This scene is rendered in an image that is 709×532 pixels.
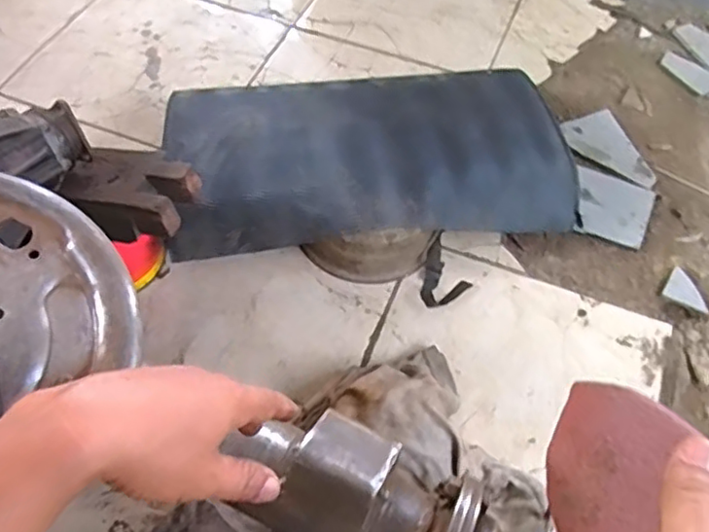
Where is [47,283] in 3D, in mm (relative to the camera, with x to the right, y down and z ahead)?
(-245, 14, 500)

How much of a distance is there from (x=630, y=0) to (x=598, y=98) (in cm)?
27.5

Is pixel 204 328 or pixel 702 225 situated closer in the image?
pixel 204 328

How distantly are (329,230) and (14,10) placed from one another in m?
0.815

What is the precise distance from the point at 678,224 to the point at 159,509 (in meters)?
0.871

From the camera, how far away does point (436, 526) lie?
444mm

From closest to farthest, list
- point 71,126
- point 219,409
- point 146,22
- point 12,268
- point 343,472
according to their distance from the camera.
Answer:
point 219,409
point 343,472
point 12,268
point 71,126
point 146,22

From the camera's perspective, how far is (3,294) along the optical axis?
0.486m

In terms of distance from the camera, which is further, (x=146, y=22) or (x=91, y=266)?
(x=146, y=22)

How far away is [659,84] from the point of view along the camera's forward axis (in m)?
1.165

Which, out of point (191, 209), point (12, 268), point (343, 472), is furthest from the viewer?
point (191, 209)

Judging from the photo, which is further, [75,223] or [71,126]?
[71,126]

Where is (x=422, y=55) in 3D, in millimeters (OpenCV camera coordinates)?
(129, -398, 1194)

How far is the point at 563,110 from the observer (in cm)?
113.5

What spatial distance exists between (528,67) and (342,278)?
572 mm

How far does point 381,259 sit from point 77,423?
25.41 inches

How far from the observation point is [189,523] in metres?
0.742

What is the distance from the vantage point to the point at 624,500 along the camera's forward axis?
1.003ft

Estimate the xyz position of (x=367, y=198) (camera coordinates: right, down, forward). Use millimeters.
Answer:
(18, -93, 874)

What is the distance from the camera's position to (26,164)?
0.677 m

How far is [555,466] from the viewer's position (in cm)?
34.3

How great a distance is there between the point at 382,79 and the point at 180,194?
48.5cm

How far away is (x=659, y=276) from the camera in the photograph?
95.1cm
